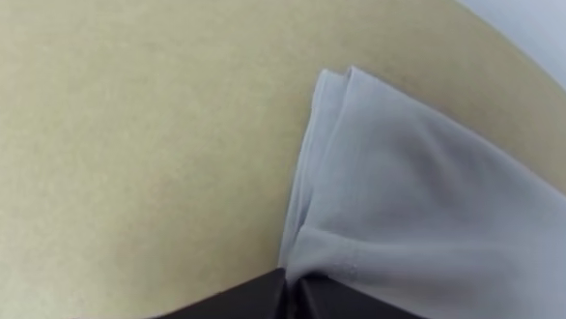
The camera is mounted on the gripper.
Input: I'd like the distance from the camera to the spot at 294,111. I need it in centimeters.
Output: ~15.9cm.
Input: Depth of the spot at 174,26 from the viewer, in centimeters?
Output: ~16.2cm.
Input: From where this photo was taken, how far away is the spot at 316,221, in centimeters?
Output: ~13.8cm.
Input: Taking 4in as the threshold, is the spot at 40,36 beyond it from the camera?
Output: Yes.
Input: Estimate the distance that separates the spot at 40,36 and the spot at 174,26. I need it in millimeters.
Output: ~81mm.
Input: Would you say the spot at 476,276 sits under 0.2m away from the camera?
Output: Yes.
